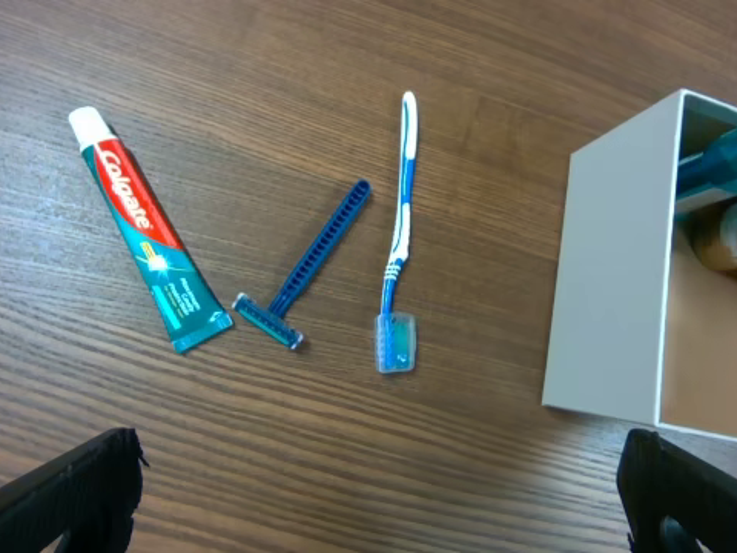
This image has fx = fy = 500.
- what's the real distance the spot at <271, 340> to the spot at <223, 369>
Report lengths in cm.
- Approximately 3.2 cm.
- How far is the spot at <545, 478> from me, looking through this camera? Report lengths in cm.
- Approximately 32.5 cm.
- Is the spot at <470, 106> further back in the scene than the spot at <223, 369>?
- Yes.
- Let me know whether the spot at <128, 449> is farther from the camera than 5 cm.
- Yes.
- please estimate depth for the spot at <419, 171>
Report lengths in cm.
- Approximately 33.7 cm.
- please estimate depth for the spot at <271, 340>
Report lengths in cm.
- Approximately 30.0 cm.
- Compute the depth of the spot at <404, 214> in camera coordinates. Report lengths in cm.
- Approximately 32.1 cm.
